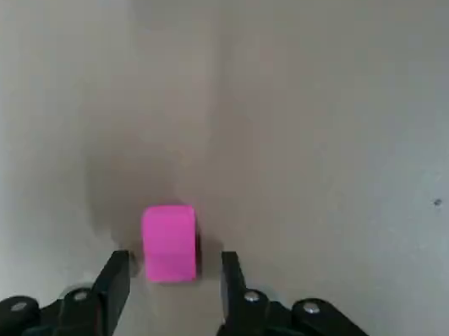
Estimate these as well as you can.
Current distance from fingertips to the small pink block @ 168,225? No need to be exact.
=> I estimate 1 inch.
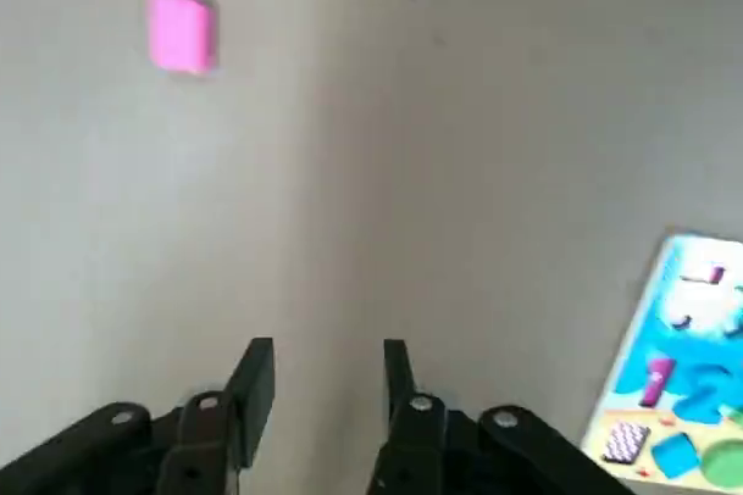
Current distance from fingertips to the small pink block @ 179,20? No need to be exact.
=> I estimate 7 inches.
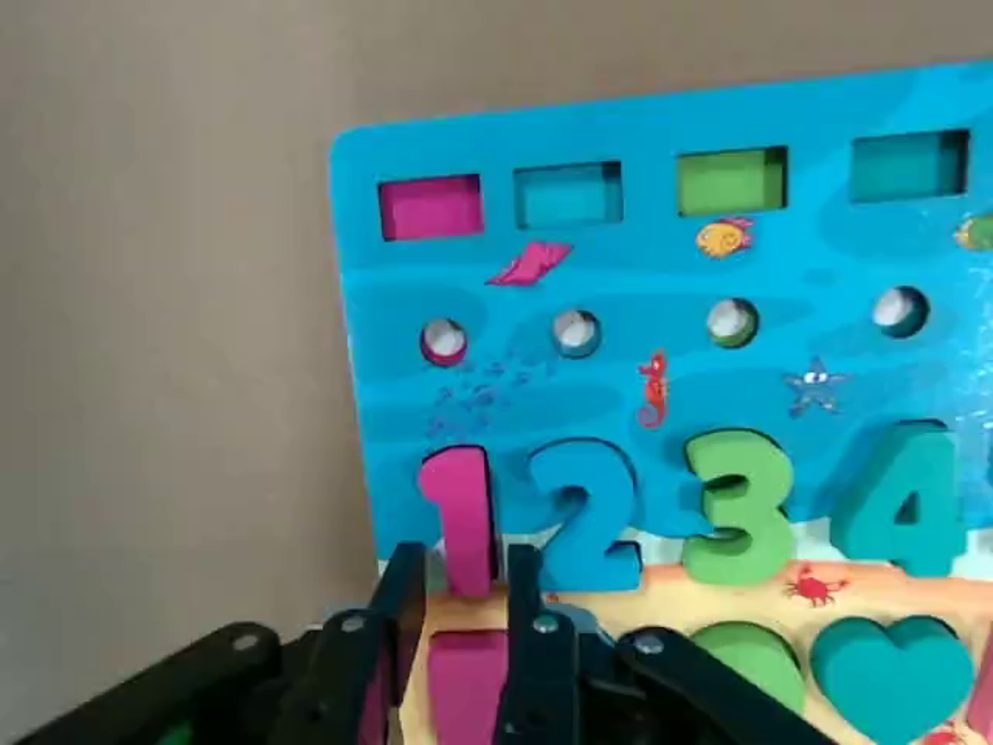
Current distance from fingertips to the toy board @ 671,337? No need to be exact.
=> I estimate 3 inches.
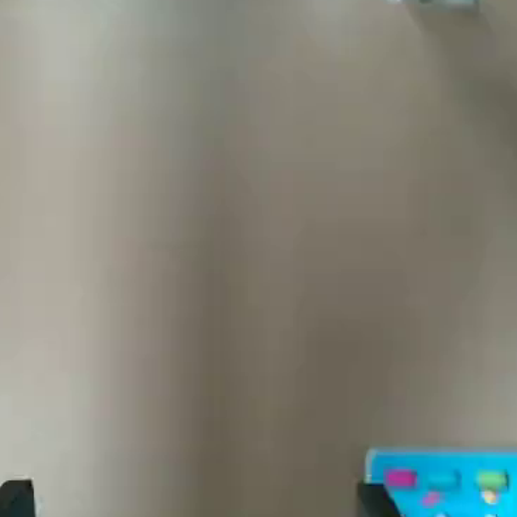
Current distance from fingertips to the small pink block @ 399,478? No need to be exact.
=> I estimate 12 inches.
